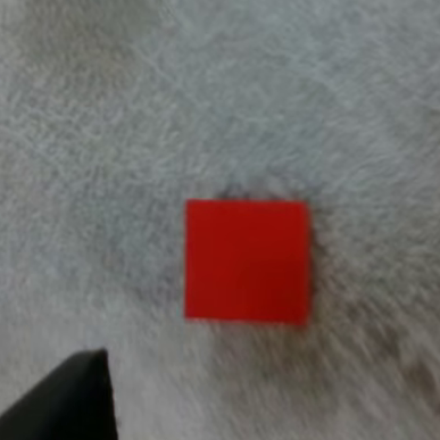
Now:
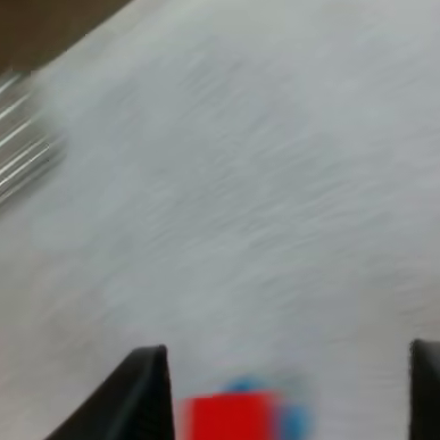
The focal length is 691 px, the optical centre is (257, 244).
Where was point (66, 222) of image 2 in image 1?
out of view
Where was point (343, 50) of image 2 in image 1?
out of view
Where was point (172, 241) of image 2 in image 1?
out of view
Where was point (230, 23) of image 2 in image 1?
out of view
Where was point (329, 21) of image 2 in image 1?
out of view
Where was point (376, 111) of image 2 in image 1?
out of view
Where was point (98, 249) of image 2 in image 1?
out of view
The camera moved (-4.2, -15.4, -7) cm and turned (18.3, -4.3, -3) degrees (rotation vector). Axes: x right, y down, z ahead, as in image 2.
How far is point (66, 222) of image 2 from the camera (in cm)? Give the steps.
Match in image 1: out of view, so can't triangulate
Depth by eye ≈ 44.1 cm
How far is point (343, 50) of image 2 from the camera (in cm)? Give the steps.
Match in image 1: out of view, so can't triangulate
Depth by eye ≈ 43.8 cm
